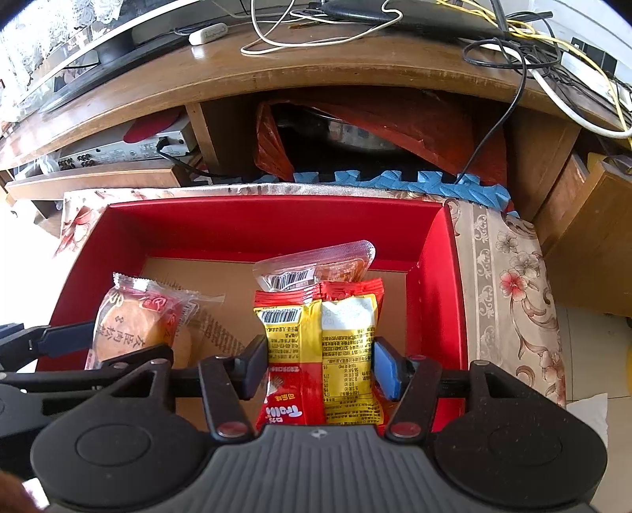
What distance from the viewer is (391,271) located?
229mm

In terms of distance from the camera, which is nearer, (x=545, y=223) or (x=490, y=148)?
(x=545, y=223)

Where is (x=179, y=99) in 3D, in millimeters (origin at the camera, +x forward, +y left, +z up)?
(205, 124, 155)

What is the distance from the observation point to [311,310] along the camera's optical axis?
14.1cm

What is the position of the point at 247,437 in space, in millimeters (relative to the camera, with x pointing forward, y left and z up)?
(54, 15, -34)

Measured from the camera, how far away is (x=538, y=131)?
0.883 feet

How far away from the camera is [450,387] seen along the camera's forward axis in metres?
0.083

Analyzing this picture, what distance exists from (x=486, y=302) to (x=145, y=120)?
1.437 feet

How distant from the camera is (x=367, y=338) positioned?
5.26 inches

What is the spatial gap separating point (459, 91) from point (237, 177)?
0.254 m

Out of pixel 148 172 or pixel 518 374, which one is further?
pixel 148 172

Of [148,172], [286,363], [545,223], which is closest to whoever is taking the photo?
[286,363]

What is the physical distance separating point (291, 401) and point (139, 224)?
0.208 metres

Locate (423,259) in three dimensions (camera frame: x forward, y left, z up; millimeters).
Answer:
(209, -77, 11)

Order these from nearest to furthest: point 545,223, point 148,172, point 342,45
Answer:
point 342,45 → point 148,172 → point 545,223

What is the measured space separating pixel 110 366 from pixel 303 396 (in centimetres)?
8.8

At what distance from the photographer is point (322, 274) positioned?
0.197 meters

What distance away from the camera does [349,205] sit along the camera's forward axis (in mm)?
187

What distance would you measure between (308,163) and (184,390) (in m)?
0.301

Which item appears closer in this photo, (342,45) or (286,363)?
(286,363)

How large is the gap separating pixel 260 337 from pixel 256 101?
285 mm

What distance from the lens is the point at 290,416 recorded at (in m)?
0.118

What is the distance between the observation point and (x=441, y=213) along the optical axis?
0.571 feet
